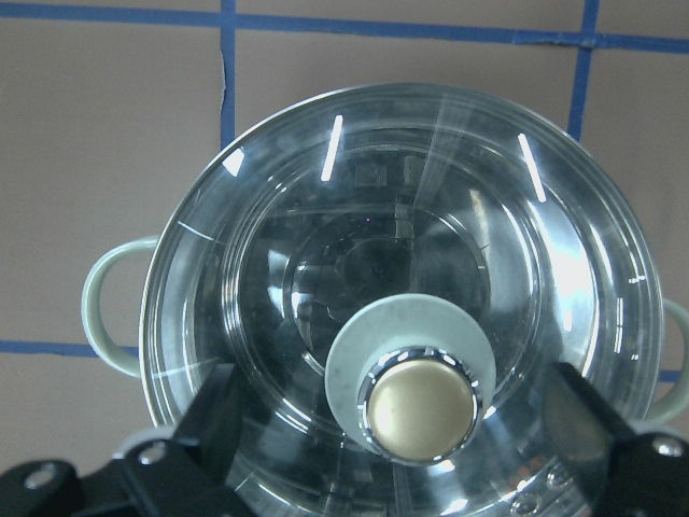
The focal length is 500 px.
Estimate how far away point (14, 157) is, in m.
0.353
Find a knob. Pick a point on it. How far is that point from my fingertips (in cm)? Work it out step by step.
Where the fingertips would meet: pixel (389, 379), depth ≈ 15.9 cm
Knob: pixel (419, 403), depth ≈ 17.7 cm
Forward = object depth − fingertip depth = 17.7 − 15.9 = 1.8 cm
Right of the fingertips ≈ 1.2 cm
Down from the fingertips ≈ 1.3 cm
Distance = √(forward² + right² + down²) = √(1.8² + 1.2² + 1.3²) = 2.5 cm
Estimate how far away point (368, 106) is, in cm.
22.4
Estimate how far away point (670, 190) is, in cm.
35.6
